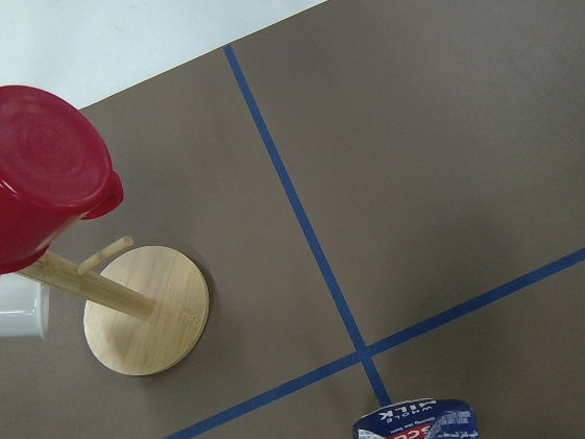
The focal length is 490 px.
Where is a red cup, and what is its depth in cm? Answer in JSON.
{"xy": [45, 176], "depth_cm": 21.9}
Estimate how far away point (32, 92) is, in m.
0.232
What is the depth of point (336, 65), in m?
0.557
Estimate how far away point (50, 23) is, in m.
0.723
